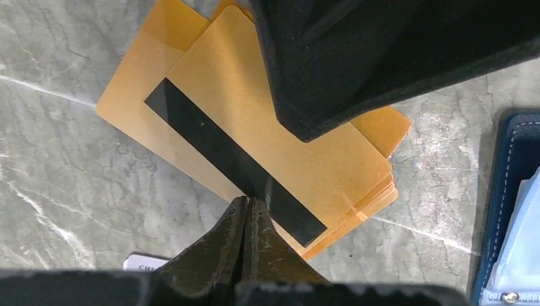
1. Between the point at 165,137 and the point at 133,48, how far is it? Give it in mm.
35
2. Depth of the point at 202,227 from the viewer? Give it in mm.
163
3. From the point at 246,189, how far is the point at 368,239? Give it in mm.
56
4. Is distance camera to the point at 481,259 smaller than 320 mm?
yes
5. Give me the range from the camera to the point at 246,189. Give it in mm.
154
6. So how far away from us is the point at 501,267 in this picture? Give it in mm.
154
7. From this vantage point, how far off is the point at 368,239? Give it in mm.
163
